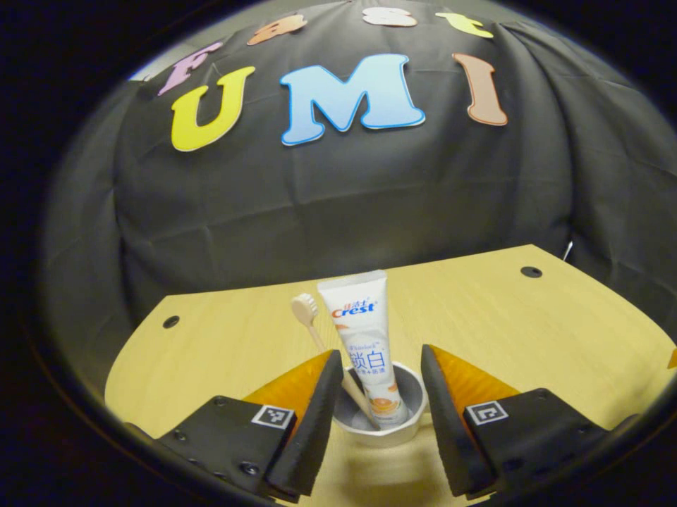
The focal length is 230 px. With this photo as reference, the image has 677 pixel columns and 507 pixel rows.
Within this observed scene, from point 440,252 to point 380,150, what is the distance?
39.6 cm

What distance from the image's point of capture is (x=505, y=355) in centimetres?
21.5

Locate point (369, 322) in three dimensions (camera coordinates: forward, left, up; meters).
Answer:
(0.109, -0.015, -0.040)

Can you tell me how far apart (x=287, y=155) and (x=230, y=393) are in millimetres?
664

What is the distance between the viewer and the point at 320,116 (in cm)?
55.9

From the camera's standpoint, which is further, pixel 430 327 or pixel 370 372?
pixel 430 327

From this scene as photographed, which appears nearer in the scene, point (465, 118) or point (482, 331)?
point (482, 331)

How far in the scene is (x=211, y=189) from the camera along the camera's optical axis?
0.626 meters

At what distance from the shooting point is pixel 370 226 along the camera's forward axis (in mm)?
634

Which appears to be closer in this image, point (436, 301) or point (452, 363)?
point (452, 363)

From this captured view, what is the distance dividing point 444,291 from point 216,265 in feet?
2.270

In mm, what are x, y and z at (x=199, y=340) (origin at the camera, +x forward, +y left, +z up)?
(379, 309, -204)

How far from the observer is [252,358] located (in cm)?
32.7

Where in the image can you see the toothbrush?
(321, 345)

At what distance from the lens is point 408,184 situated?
1.930 ft

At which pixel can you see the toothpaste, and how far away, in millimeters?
(365, 338), 111 millimeters

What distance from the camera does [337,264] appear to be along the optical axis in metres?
0.671

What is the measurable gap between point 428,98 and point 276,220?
2.066 ft

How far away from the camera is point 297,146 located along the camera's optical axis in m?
0.590

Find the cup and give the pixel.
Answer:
(382, 438)

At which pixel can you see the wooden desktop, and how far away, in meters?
(526, 331), 0.236 meters
